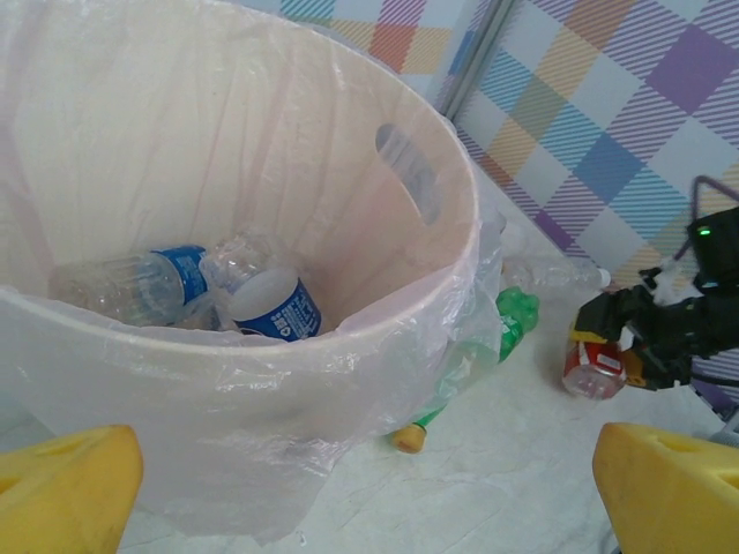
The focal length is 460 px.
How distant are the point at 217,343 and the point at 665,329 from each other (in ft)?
1.563

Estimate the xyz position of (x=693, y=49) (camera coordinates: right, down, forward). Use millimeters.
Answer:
(462, -321, 628)

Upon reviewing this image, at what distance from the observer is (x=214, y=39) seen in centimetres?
30.2

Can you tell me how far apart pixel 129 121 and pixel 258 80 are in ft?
0.309

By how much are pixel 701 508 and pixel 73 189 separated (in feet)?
1.185

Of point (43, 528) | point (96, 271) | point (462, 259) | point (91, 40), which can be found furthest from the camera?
point (96, 271)

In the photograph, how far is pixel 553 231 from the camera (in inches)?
33.92

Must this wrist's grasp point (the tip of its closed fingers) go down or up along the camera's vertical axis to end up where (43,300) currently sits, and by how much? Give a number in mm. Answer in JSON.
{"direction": "up", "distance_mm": 29}

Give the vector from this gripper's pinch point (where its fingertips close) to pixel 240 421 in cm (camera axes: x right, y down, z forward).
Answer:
(-3.9, 0.9, 4.8)

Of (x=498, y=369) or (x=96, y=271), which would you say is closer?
(x=96, y=271)

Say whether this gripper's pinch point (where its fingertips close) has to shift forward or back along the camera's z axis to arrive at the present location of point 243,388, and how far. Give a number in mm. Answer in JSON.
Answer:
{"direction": "forward", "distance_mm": 46}

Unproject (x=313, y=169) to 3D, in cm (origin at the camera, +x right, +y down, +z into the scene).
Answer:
(-4.0, -8.9, 36.7)

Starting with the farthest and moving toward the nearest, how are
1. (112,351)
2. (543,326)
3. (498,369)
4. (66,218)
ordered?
(543,326), (498,369), (66,218), (112,351)

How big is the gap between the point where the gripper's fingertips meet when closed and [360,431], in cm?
7.2

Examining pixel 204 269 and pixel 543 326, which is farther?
pixel 543 326

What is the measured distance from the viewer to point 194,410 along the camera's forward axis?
0.136m

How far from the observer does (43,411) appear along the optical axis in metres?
0.147

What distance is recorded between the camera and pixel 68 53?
257 millimetres

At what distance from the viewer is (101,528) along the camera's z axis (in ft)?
0.264

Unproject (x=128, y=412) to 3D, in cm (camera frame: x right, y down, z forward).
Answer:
(-7.1, 4.1, 13.6)

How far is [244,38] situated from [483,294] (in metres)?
0.234

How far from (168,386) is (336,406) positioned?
53 millimetres

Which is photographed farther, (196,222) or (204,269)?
(196,222)

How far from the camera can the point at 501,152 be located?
91.6 centimetres

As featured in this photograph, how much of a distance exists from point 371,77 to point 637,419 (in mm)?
546

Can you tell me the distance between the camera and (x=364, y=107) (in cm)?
31.8

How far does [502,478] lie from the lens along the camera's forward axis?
0.467 metres
